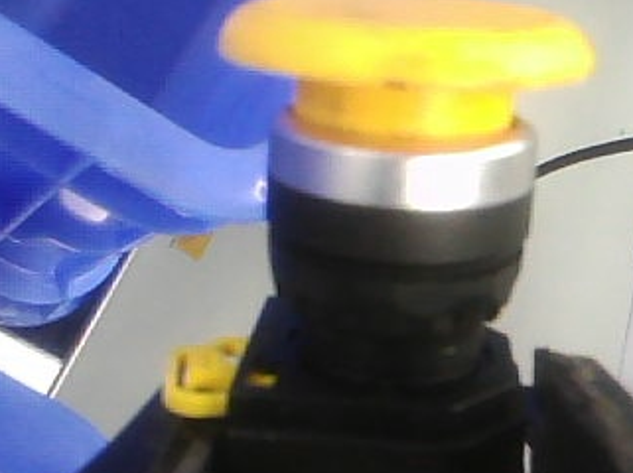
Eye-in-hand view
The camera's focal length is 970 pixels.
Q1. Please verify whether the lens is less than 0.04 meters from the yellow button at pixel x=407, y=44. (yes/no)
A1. No.

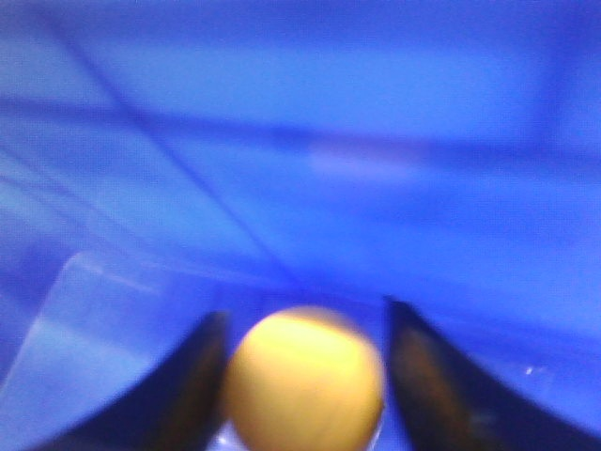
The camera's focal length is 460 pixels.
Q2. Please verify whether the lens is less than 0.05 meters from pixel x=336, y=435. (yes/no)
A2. No.

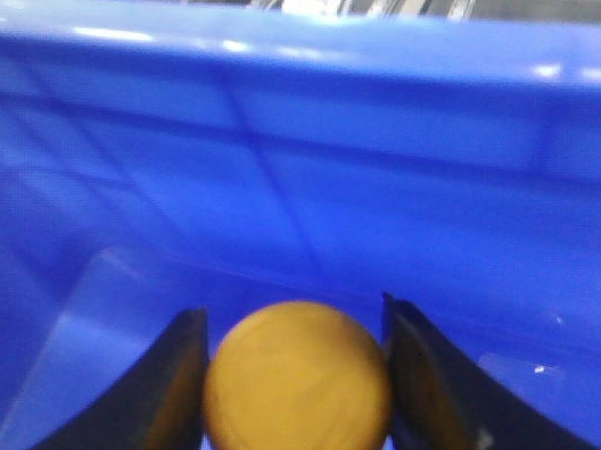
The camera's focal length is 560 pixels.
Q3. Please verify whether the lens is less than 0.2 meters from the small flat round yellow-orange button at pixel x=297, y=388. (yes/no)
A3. Yes.

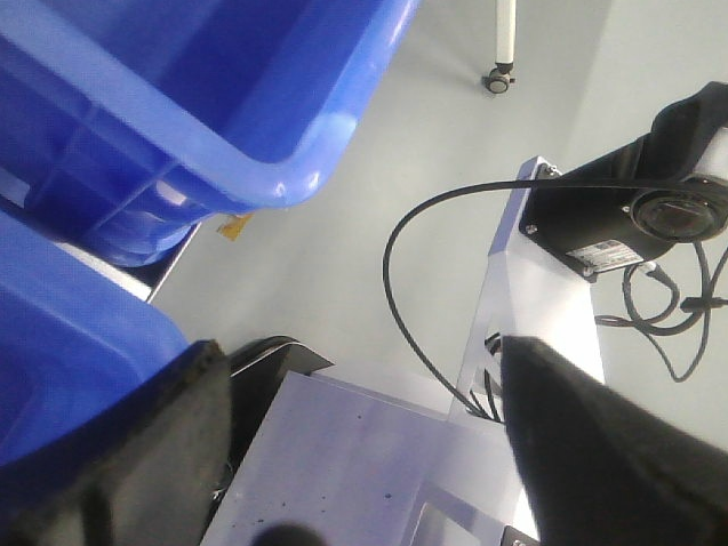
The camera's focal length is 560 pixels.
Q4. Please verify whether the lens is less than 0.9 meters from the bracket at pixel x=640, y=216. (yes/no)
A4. Yes.

